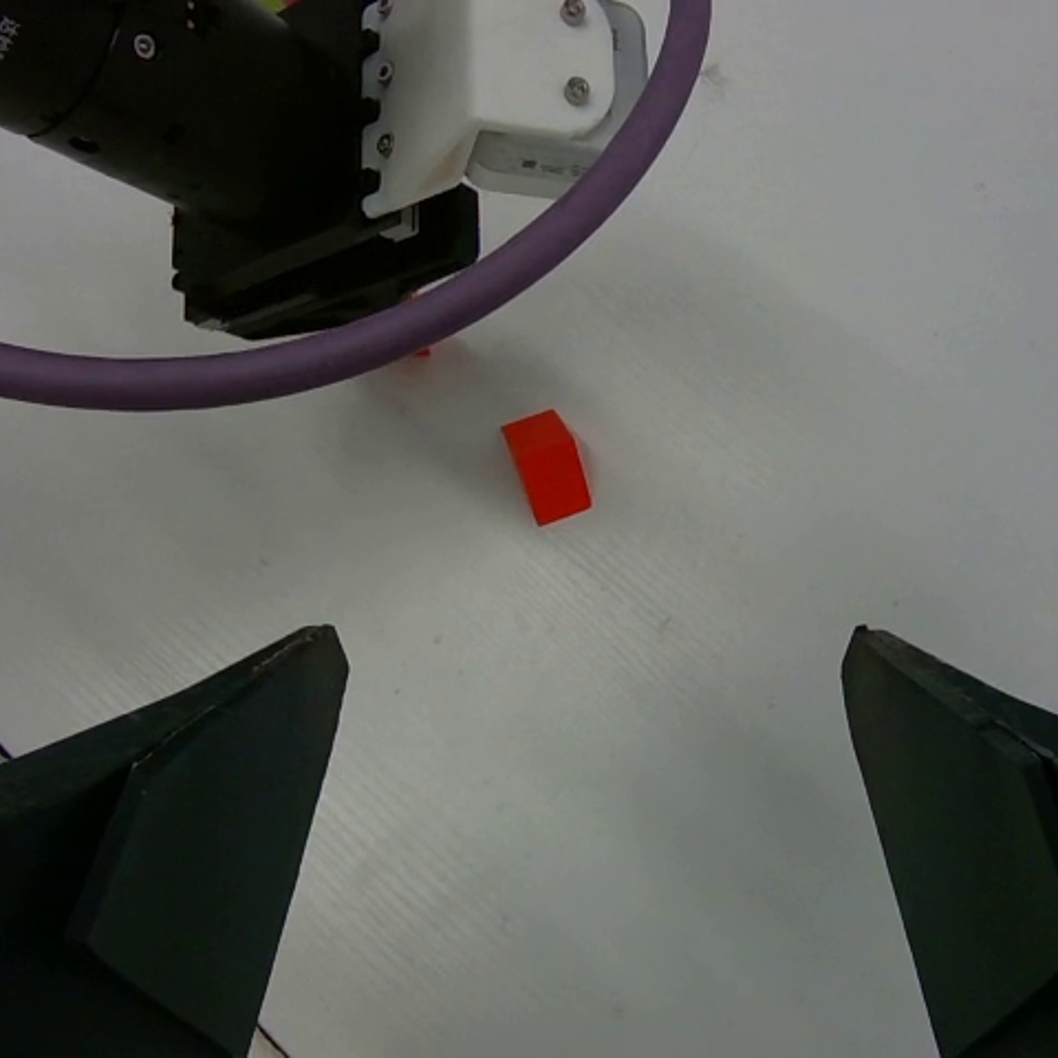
The real width of the red block at 543,446 is roughly 2.5 cm.
The longest visible dimension of the red block at 543,446 is 4.4 cm.
